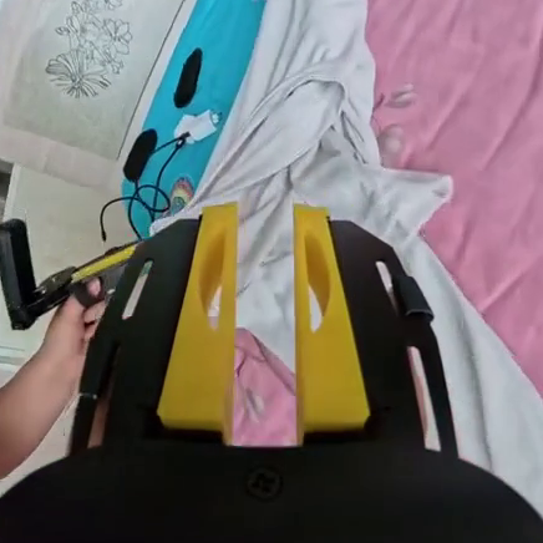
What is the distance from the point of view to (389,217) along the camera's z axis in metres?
0.244

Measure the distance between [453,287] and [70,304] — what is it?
360 mm

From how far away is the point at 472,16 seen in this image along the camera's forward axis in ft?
0.617

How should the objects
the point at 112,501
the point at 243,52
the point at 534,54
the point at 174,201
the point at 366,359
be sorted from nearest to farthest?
1. the point at 112,501
2. the point at 366,359
3. the point at 534,54
4. the point at 243,52
5. the point at 174,201

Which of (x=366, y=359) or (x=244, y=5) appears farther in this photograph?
(x=244, y=5)

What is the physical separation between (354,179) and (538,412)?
0.209 meters

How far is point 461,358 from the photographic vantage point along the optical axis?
0.197 m

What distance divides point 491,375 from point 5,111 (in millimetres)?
1038

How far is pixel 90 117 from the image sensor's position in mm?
754

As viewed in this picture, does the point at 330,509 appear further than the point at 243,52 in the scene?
No

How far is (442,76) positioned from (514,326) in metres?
0.179

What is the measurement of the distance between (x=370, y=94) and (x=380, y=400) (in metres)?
0.275

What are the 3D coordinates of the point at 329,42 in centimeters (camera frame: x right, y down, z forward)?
(6.1, -22.5, 29.9)

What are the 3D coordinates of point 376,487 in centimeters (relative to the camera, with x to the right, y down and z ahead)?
(1.7, 3.5, 5.0)

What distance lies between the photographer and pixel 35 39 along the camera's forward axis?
595 mm

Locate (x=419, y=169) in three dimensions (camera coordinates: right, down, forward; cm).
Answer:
(10.6, -6.9, 23.0)

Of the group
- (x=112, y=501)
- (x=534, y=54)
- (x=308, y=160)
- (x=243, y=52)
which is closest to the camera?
(x=112, y=501)

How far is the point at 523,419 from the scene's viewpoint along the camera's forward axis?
6.37 inches

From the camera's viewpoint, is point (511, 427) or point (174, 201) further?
point (174, 201)

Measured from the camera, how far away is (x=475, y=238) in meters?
0.196

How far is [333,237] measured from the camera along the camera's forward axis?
0.103 m

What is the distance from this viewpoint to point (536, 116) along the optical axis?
0.533ft

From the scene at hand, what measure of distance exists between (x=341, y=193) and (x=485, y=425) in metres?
0.199
